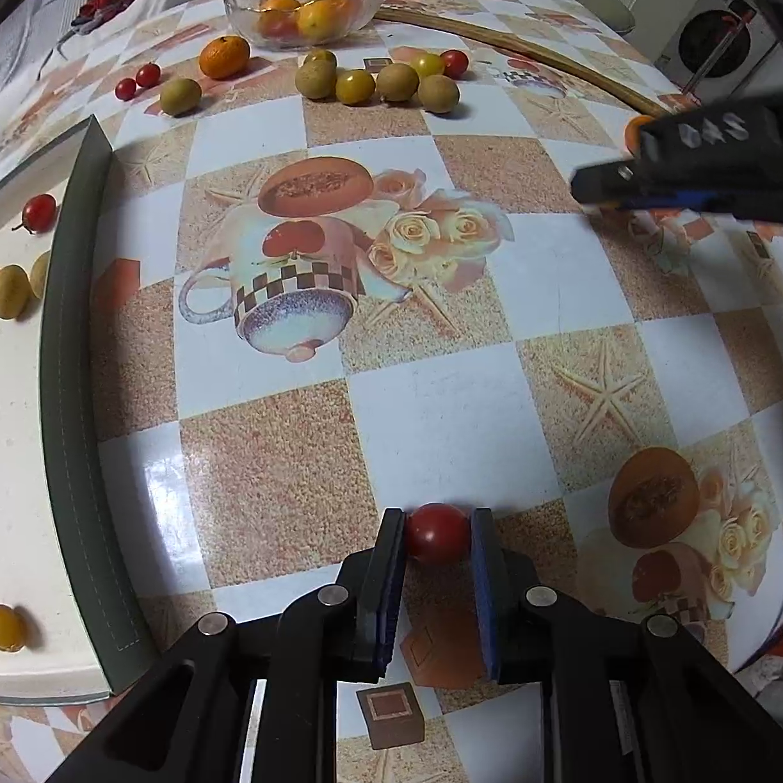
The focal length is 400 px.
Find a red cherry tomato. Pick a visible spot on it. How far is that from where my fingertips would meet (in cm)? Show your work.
Where the fingertips would meet: at (437, 521), depth ≈ 13.1 cm
Red cherry tomato: at (436, 531), depth ≈ 11.2 cm
Forward = object depth - fingertip depth = 11.2 - 13.1 = -1.9 cm
Right of the fingertips ≈ 0.0 cm
Down from the fingertips ≈ -0.2 cm
Straight-line distance = √(forward² + right² + down²) = √((-1.9)² + 0.0² + (-0.2)²) = 1.9 cm
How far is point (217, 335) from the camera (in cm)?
13.1
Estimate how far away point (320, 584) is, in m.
0.119
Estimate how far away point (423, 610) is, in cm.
12.1
